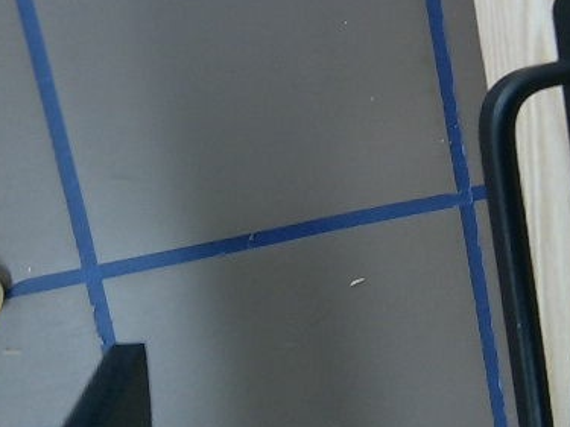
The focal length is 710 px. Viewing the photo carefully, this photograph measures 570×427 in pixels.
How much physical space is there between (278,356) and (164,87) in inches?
7.21

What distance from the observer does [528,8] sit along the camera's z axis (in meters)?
0.270

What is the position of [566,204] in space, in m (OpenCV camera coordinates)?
(0.105, -0.003, 0.261)

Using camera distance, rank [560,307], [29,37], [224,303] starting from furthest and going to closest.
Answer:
1. [224,303]
2. [29,37]
3. [560,307]

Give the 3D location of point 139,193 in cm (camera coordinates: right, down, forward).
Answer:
(-8.8, -1.2, 43.5)

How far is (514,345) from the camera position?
0.215 m

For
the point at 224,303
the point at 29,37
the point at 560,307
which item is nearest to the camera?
the point at 560,307

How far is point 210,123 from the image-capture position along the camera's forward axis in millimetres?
432

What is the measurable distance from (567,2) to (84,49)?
28.7 centimetres

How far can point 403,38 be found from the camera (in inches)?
16.96

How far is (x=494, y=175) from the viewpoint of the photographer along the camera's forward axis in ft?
0.651

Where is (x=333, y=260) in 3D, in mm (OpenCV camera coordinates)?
(31, 30, 450)

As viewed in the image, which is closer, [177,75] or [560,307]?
[560,307]

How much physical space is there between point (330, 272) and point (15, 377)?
205mm

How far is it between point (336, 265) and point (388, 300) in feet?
0.135

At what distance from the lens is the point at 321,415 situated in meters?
0.467

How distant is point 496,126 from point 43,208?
0.313m

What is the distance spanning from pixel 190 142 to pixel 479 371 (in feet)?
0.788

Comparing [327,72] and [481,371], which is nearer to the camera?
[327,72]

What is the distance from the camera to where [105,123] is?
1.402 feet

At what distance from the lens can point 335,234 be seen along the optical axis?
1.469 ft

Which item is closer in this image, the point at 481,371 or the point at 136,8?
the point at 136,8

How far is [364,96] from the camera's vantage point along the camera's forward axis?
17.13 inches
